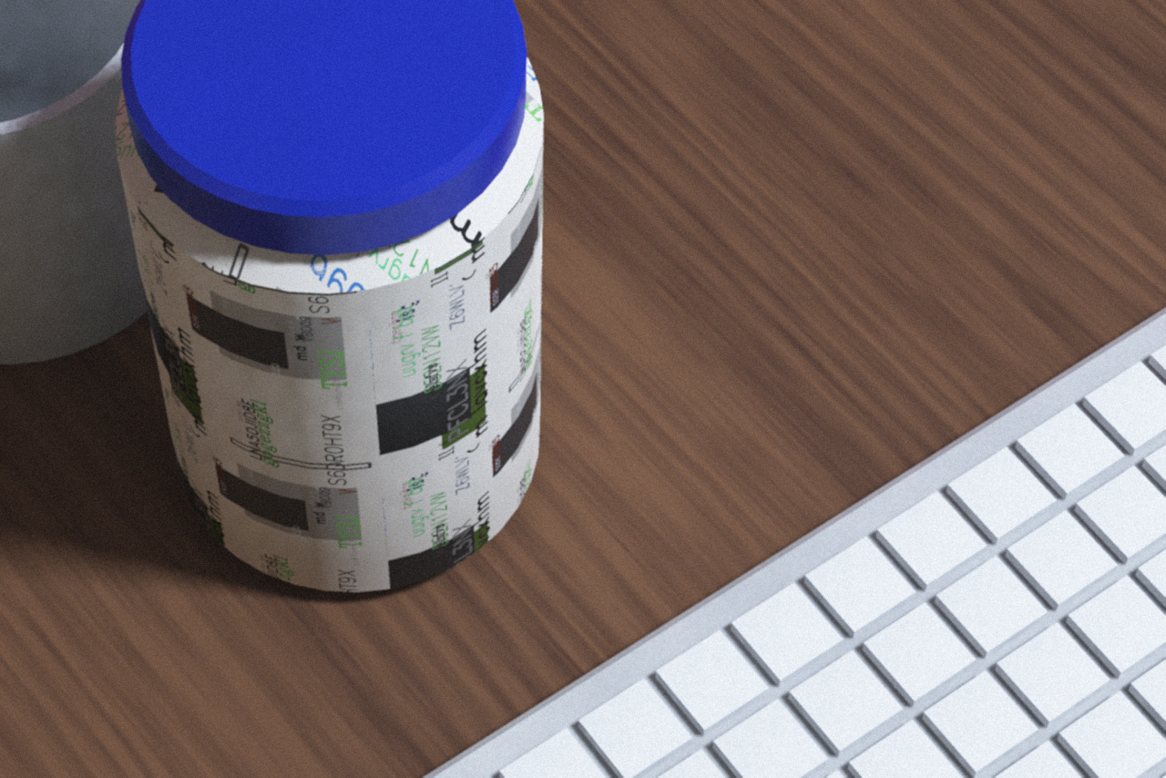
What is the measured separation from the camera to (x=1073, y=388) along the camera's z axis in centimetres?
59.9

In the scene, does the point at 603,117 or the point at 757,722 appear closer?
the point at 757,722

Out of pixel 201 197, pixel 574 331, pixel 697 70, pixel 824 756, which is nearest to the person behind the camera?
pixel 201 197

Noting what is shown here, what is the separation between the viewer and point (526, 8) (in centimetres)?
67.3

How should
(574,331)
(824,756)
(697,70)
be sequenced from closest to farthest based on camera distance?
(824,756)
(574,331)
(697,70)

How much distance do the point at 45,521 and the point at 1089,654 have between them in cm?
22.0

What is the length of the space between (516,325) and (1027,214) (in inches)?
6.37

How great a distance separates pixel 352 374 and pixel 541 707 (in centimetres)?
8.7

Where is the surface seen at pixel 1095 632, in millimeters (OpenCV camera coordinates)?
(104, 49, 562)

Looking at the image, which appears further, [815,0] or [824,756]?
[815,0]

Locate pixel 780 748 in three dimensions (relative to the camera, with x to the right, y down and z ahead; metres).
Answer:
(0.039, 0.071, 0.547)

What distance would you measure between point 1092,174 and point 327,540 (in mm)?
208

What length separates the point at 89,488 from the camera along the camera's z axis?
23.47 inches

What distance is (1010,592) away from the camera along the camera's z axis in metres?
0.567

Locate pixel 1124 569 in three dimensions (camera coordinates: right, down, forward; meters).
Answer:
(0.112, 0.037, 0.574)

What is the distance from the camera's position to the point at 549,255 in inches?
24.91

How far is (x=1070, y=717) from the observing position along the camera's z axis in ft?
1.821

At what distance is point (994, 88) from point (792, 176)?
56 millimetres

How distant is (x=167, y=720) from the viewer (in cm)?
56.6

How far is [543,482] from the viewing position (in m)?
0.599

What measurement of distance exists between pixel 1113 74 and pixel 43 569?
0.911 ft

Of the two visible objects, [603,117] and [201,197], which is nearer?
[201,197]

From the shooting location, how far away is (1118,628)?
563 millimetres
